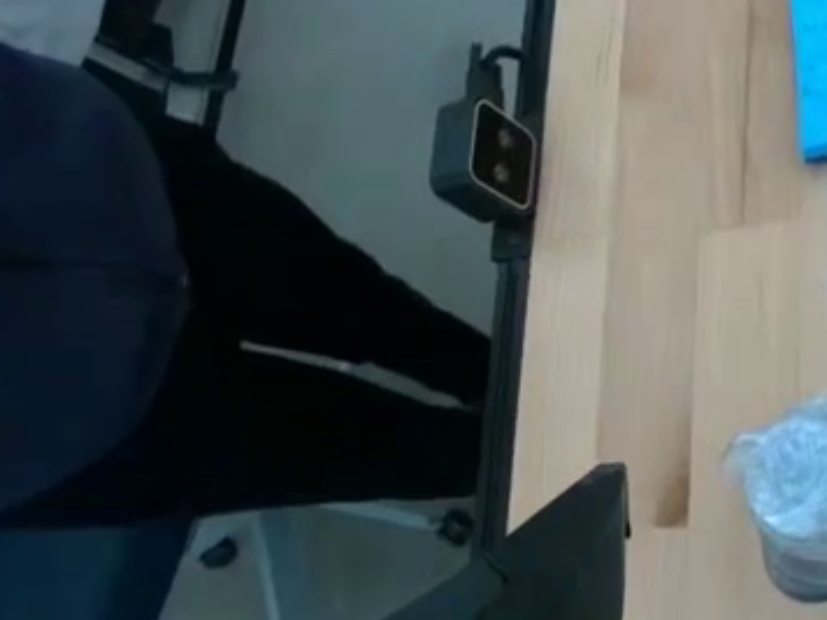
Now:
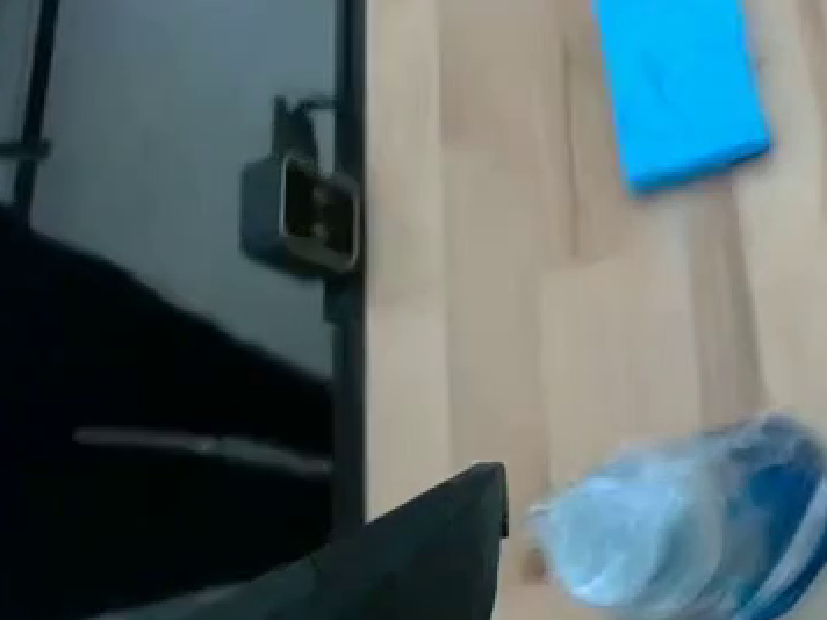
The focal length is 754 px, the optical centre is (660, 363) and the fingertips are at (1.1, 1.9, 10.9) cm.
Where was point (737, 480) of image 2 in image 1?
out of view
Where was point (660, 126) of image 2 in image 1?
out of view
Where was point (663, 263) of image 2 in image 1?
out of view
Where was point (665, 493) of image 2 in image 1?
out of view
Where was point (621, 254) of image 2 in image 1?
[787, 220]
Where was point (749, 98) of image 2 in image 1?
out of view
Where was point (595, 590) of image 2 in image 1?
[788, 521]
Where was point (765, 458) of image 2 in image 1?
out of view
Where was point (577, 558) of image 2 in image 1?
[775, 488]
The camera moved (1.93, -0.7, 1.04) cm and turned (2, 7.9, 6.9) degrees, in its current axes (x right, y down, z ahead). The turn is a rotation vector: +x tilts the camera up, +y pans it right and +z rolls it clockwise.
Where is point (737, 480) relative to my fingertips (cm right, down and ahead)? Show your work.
In image 1: out of view, so can't triangulate
Estimated depth ≈ 15.3 cm
Right of the camera = (x - centre x) · depth / focal length = (737 - 660) · 15.3 / 754 = 1.6 cm
Down from the camera = (y - centre y) · depth / focal length = (480 - 363) · 15.3 / 754 = 2.4 cm
From the fingertips = (right, down, depth) - fingertips = (1.6, 2.4, 15.3) - (1.1, 1.9, 10.9) = (0.5, 0.5, 4.4) cm
Between the fingers? no
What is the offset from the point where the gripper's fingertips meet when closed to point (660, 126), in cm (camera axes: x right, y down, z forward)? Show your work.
In image 1: out of view, so can't triangulate
Estimated depth ≈ 31.3 cm
Right of the camera = (x - centre x) · depth / focal length = (660 - 660) · 31.3 / 754 = 0.0 cm
Down from the camera = (y - centre y) · depth / focal length = (126 - 363) · 31.3 / 754 = -9.8 cm
From the fingertips = (right, down, depth) - fingertips = (0.0, -9.8, 31.3) - (1.1, 1.9, 10.9) = (-1.1, -11.7, 20.4) cm
Between the fingers? no
